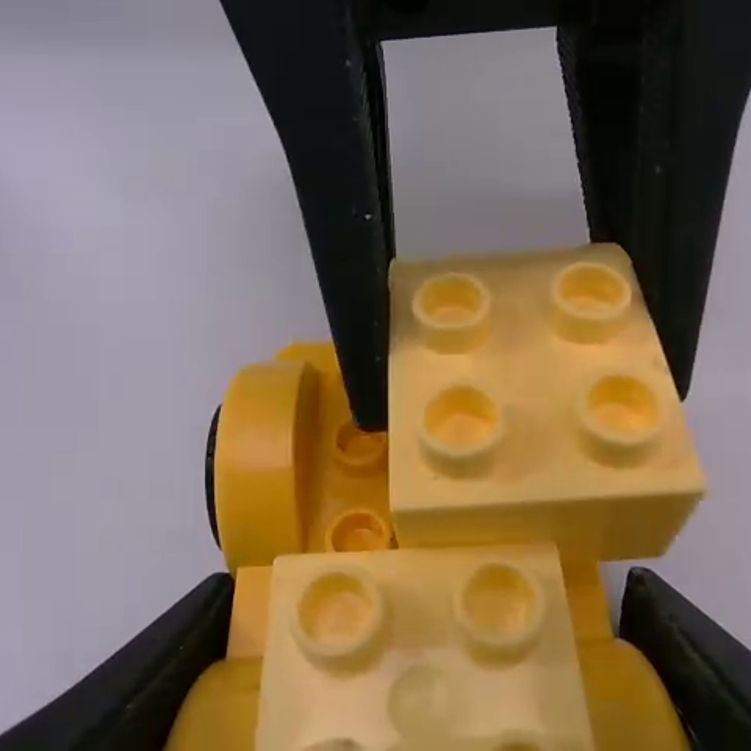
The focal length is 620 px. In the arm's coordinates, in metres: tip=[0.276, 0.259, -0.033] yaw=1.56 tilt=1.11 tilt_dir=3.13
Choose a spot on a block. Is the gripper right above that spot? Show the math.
Block: pixel (537, 415)
Going straight down, the gripper lands at: (430, 607)
Offset right in the picture ≈ 0.012 m
Offset up in the picture ≈ 0.009 m
Picture right, in the arm's axes = (cos(yaw), sin(yaw)) = (cos(1.56), sin(1.56)) = (0.011, 1.000)
Picture up, in the arm's axes = (-sin(yaw), cos(yaw)) = (-1.000, 0.011)
Move = offset right × picture right + offset up × picture up = 0.012 × (0.011, 1.000) + 0.009 × (-1.000, 0.011) = (-0.009, 0.012) m
Target = tip + move = (0.276, 0.259) + (-0.009, 0.012) = (0.267, 0.271) m
Length of the move = √((-0.009)² + 0.012²) = 0.015 m
Lined up (within 0.02 m)? 0.015 < 0.02, so yes
